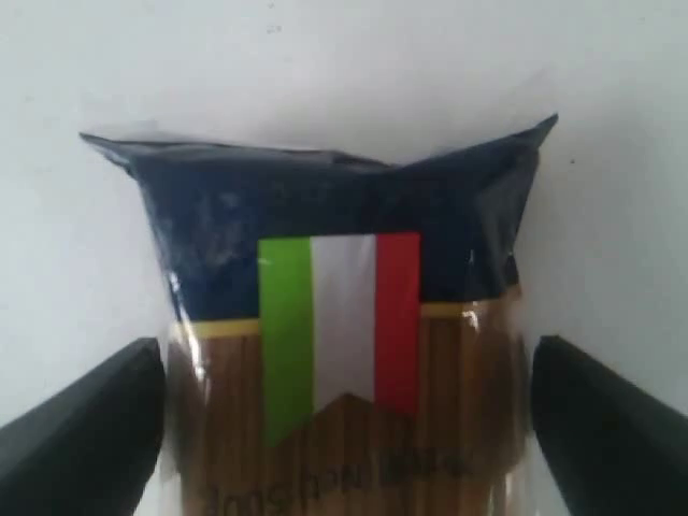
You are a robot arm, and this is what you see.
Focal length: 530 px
In gripper coordinates, how is the packet at (344, 324) offset from the fingertips?
0.2 centimeters to the left, then 2.3 centimeters up, then 1.7 centimeters back
